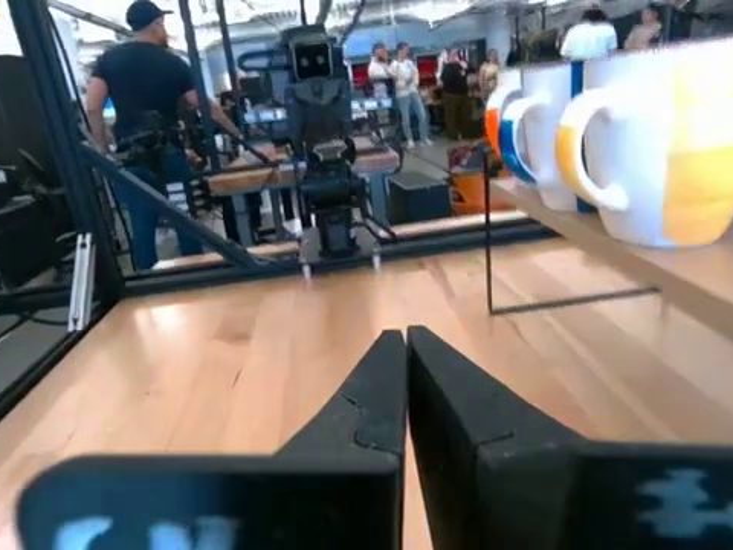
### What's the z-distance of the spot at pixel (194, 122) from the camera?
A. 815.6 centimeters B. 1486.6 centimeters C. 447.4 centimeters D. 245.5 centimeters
D.

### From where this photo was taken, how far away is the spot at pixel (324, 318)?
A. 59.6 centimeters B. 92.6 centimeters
A.

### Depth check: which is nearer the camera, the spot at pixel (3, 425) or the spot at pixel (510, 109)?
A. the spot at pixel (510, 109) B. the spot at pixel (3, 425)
A.

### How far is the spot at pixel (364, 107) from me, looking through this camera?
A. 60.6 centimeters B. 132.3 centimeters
A.

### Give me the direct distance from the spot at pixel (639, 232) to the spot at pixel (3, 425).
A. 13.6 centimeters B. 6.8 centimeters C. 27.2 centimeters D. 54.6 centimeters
D.

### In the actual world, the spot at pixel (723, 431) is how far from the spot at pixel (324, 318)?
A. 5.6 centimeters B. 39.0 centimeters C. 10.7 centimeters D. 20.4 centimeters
B.

